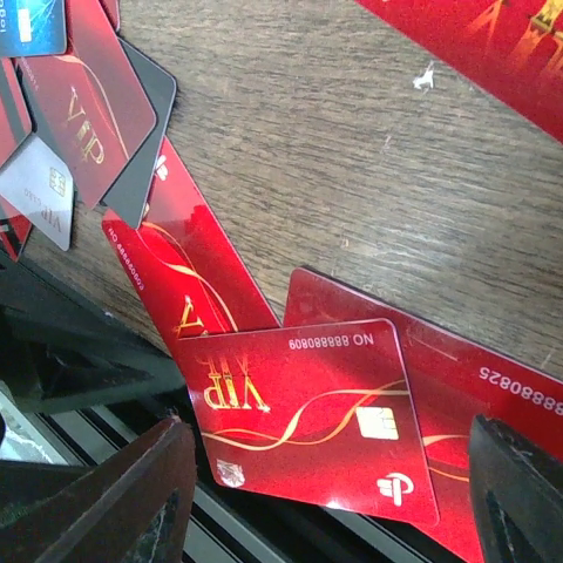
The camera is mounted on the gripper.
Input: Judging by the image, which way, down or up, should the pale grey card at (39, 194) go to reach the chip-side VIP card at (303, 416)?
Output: Down.
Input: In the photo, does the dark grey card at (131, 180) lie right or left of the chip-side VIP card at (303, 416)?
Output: Left.
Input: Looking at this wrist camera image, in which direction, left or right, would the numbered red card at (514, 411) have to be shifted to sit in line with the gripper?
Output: Left.
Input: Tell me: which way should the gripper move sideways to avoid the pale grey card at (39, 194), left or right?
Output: Right.
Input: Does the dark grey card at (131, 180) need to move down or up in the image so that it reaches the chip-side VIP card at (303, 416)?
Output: Down.
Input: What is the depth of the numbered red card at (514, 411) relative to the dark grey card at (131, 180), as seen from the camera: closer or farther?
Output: Closer.
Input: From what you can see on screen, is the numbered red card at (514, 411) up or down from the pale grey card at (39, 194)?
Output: Down.
